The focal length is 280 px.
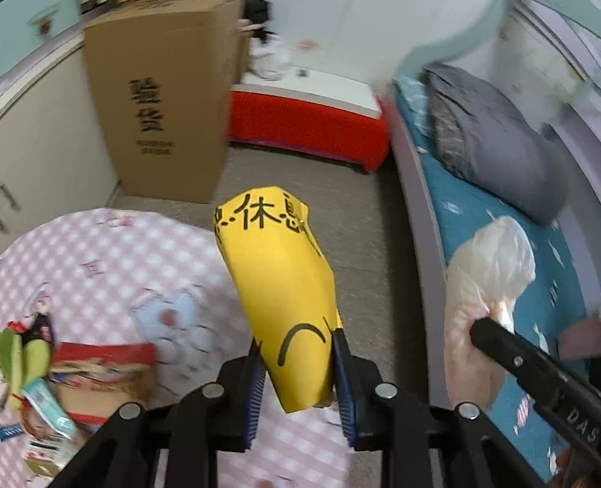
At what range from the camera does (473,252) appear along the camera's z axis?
142 millimetres

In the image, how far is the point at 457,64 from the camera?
3.614 ft

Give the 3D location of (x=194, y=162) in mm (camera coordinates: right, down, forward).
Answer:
(-404, -319, 989)

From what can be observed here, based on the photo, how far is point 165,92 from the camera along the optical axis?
0.707m

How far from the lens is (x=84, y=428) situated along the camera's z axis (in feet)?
0.547

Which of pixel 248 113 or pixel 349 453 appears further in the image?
pixel 248 113

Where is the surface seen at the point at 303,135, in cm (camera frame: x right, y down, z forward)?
(1.7, -52.6, 127.8)

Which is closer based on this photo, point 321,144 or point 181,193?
point 181,193

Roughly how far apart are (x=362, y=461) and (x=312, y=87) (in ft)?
5.197

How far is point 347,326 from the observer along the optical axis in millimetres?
1040

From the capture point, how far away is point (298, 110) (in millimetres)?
1154

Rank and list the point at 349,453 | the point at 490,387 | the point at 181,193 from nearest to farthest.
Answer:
the point at 490,387 < the point at 349,453 < the point at 181,193

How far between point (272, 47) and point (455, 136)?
2.824 feet

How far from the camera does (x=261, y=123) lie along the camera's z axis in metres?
1.212

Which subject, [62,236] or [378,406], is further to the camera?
[62,236]

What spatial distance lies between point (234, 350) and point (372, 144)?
127.6cm

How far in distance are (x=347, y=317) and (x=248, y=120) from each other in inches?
38.36

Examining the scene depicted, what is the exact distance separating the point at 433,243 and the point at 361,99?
79.5cm

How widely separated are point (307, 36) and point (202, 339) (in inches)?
57.05

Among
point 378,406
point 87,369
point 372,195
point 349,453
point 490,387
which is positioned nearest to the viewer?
point 378,406

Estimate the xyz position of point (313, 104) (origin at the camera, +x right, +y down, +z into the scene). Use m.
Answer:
(0.059, -0.634, 1.148)

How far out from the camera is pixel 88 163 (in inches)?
30.89

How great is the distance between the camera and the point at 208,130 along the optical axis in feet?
2.875
